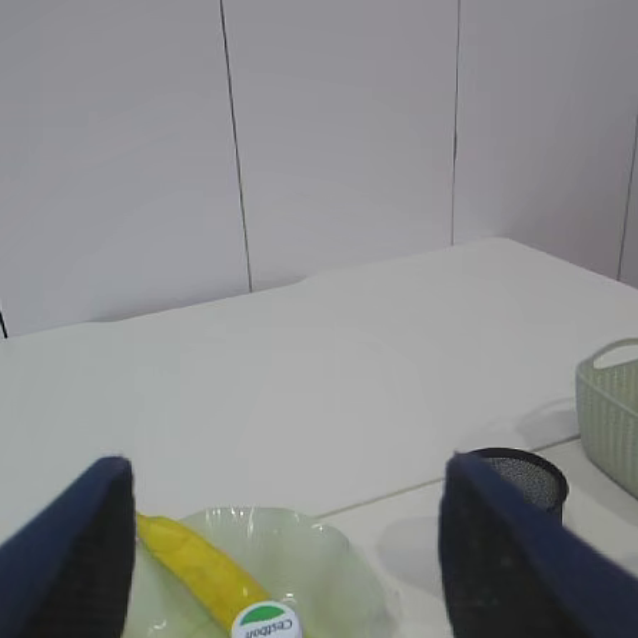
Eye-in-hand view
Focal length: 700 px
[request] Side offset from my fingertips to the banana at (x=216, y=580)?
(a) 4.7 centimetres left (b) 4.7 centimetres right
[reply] (a) 4.7 centimetres left
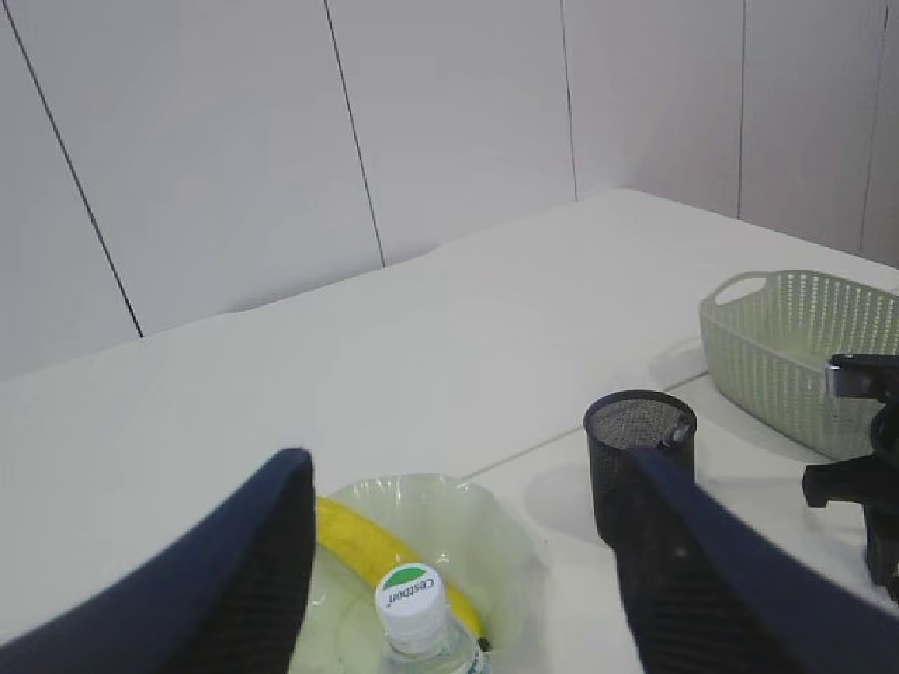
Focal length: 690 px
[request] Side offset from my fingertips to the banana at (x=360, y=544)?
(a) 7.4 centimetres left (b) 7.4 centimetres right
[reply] (a) 7.4 centimetres left
